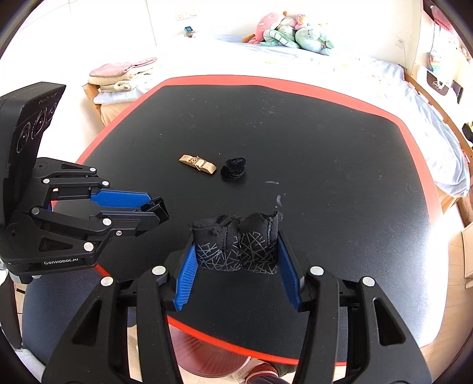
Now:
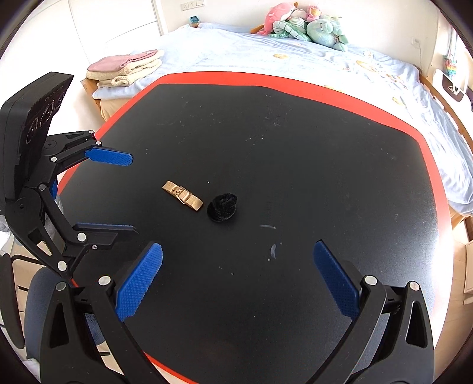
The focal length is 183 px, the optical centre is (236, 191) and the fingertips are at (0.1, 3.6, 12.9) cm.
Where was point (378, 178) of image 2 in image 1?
[362, 150]
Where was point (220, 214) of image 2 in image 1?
[233, 172]
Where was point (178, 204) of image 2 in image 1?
[194, 171]
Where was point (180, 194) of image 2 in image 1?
[196, 162]
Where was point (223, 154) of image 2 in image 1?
[229, 134]
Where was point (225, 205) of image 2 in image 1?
[237, 164]
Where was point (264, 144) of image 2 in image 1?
[263, 127]
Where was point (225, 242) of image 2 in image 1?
[238, 195]
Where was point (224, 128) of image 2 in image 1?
[228, 116]
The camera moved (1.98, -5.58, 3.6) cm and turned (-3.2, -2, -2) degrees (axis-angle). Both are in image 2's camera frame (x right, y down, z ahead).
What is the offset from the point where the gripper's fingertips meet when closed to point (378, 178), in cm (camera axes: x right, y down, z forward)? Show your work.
In image 1: (362, 150)
Lens distortion: too large to triangulate
Depth ≈ 19.1 cm
Right of the camera ≈ 19.2 cm
Down from the camera ≈ -1.8 cm
From the fingertips = (right, down, depth) − fingertips = (19.2, -1.8, 19.1) − (0.1, 3.6, 12.9) = (19.1, -5.4, 6.2) cm
Is that point where the fingertips would close? no
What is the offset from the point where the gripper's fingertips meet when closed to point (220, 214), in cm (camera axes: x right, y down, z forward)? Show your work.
In image 1: (233, 172)
Lens distortion: small
With the camera's turn undone = (233, 172) rotated by (3.2, 2, 2) degrees = (240, 162)
Disparity in y = 162 − 214 = -52 px
Pixels from centre = 162 − 191 = -29 px
Depth = (focal length × move down − pixels from centre × move ahead) ÷ disparity = (183 × (-5.58) − (-29) × 3.6) ÷ (-52) = (-1021.14 − (-104.4)) ÷ (-52) = -916.74 ÷ (-52) = 17.6 cm
Right of the camera = (x − centre x) × depth ÷ focal length = (220 − 236) × 17.6 ÷ 183 = -1.5 cm
Down from the camera = (y − centre y) × depth ÷ focal length = (214 − 191) × 17.6 ÷ 183 = 2.2 cm
From the fingertips = (right, down, depth) − fingertips = (-1.5, 2.2, 17.6) − (0.1, 3.6, 12.9) = (-1.6, -1.4, 4.7) cm
Is that point where the fingertips would close? no
